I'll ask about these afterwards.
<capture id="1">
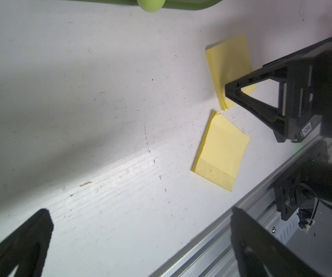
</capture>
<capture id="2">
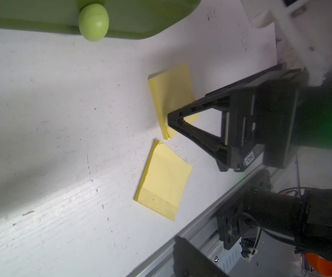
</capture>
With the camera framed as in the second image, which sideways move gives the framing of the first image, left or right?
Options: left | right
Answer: left
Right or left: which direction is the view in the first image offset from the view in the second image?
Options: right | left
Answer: left
